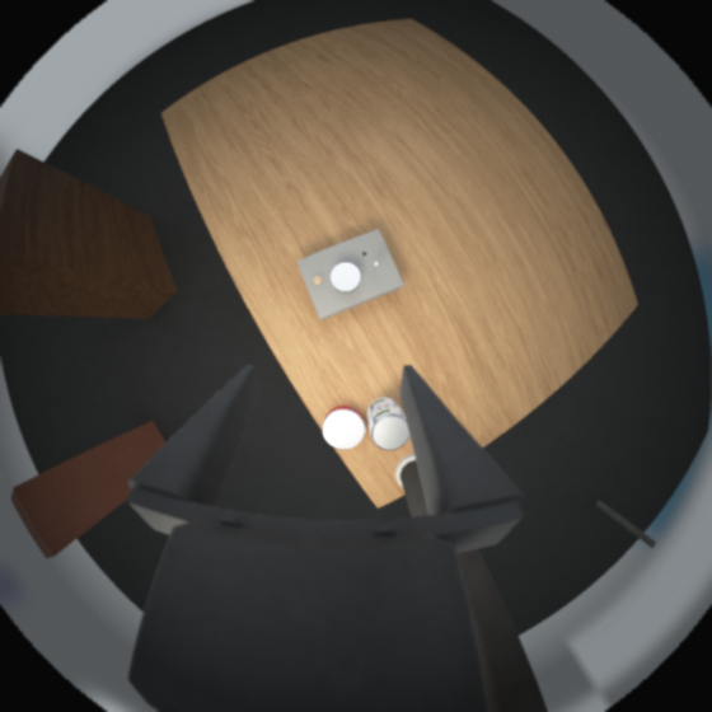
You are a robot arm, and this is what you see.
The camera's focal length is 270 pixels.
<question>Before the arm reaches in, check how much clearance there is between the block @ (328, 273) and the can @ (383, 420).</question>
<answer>7 inches</answer>
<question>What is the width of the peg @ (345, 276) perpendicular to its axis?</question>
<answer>2 inches</answer>
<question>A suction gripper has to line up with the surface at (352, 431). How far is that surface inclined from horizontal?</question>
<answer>0°</answer>
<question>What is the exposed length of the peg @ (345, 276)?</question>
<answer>1 inch</answer>
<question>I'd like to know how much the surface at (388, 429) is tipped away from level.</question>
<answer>0°</answer>
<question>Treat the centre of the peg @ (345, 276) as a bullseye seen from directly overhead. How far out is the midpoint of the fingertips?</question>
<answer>5 inches</answer>
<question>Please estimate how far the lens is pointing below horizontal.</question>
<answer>85°</answer>
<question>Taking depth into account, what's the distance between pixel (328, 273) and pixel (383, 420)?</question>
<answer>11 inches</answer>
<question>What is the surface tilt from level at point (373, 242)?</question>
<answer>0°</answer>
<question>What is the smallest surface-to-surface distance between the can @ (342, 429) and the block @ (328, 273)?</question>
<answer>7 inches</answer>
